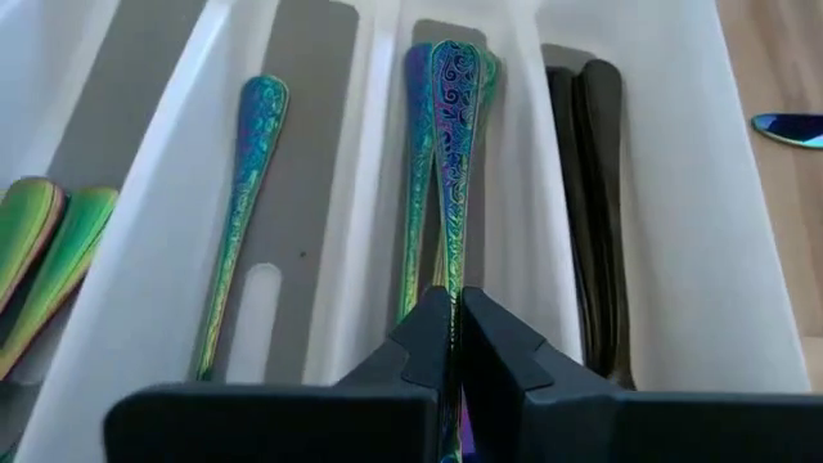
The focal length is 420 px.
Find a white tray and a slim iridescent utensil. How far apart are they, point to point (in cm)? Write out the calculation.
White tray: at (715, 342), depth: about 13.2 cm
Slim iridescent utensil: at (90, 207), depth: about 13.3 cm
Offset across the image: about 20.6 cm
Depth offset = 13.3 - 13.2 = 0.1 cm
Straight-line distance = sqrt(offset across the image^2 + depth offset^2) = sqrt(20.6^2 + 0.1^2) = 20.6 cm
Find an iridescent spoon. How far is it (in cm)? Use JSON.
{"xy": [795, 129], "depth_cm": 20.7}
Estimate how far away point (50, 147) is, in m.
0.14
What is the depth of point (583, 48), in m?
0.19
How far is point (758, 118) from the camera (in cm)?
20.6
